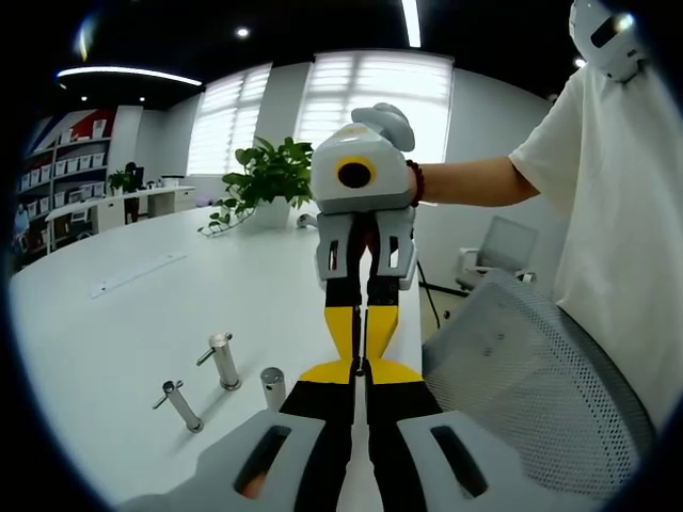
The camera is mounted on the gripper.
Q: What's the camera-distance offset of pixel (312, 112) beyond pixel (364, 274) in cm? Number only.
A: 169
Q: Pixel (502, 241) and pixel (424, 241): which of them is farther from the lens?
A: pixel (424, 241)
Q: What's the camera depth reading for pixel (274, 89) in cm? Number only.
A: 221
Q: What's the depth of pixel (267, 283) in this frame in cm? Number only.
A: 42
